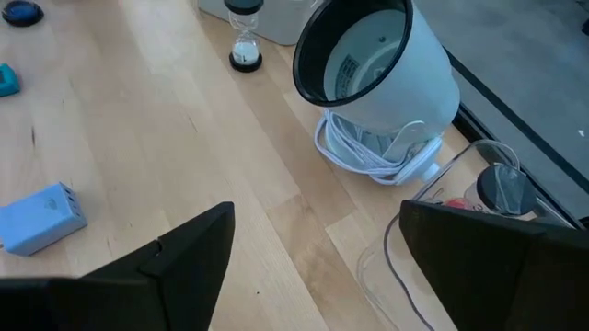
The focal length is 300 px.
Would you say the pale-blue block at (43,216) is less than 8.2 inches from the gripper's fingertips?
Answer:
nope
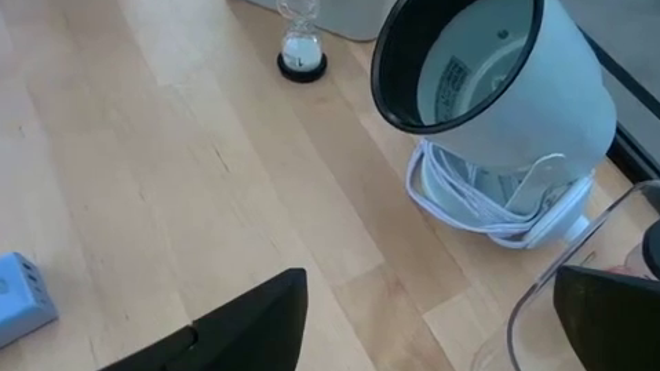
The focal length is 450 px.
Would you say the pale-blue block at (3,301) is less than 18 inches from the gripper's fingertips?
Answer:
yep
